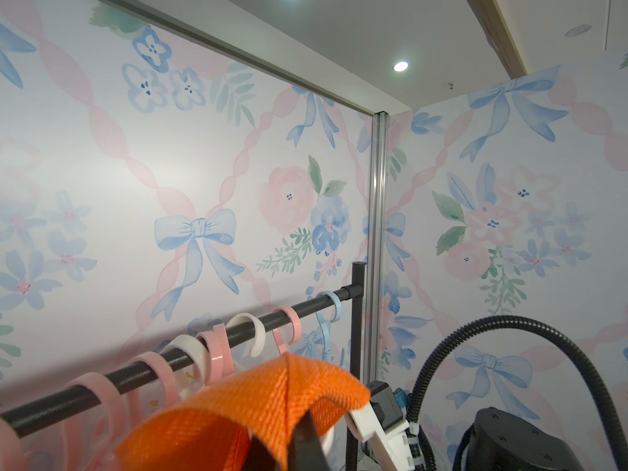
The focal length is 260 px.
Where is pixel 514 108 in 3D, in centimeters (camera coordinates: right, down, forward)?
(39.6, -23.7, 58.0)

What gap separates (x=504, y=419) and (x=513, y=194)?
47.8 cm

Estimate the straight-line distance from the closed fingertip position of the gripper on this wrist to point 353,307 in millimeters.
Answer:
337

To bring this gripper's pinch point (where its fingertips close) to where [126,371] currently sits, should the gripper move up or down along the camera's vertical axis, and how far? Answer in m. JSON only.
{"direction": "down", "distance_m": 0.036}

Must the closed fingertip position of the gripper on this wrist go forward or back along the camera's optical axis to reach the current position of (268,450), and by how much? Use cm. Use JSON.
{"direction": "back", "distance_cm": 3.5}

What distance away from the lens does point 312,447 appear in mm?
63

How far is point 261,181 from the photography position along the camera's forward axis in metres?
0.515

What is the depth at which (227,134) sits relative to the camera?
45.6cm

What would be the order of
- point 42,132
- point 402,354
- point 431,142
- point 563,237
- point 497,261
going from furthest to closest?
1. point 402,354
2. point 431,142
3. point 497,261
4. point 563,237
5. point 42,132

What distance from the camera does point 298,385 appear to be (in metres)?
0.070

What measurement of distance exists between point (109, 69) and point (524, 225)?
76.4 centimetres

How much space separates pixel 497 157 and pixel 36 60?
77.7cm

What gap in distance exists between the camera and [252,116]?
490 mm

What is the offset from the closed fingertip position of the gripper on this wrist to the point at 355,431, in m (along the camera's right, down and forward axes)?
(0.047, 0.116, 0.149)

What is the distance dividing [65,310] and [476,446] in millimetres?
461

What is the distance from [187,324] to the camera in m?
0.419

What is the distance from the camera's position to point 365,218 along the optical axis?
0.780 m

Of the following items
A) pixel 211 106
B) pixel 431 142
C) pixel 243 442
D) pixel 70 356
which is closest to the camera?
pixel 243 442

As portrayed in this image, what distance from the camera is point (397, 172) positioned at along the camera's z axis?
2.496 feet

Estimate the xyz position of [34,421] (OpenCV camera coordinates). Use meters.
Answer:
(-0.155, 0.097, 0.127)

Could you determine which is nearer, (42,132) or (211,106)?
(42,132)

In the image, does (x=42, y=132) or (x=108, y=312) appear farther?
(x=108, y=312)

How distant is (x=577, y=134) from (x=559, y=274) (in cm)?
23.9

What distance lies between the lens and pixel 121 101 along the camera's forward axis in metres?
0.336

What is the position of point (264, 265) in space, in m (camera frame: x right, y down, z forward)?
(-0.105, 0.059, 0.534)

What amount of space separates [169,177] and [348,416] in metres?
0.379

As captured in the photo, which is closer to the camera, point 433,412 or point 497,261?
point 497,261
